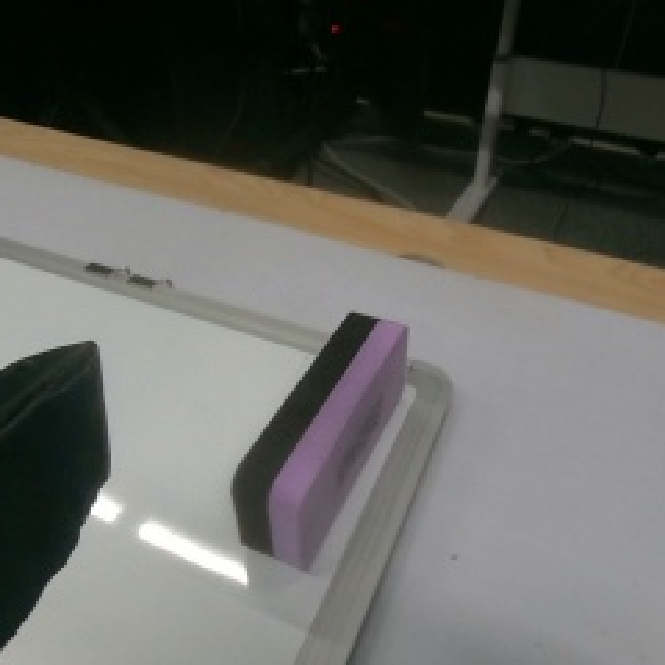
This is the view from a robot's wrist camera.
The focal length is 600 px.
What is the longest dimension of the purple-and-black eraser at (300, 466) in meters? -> 0.112 m or so.
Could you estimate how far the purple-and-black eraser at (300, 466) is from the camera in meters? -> Approximately 0.213 m.
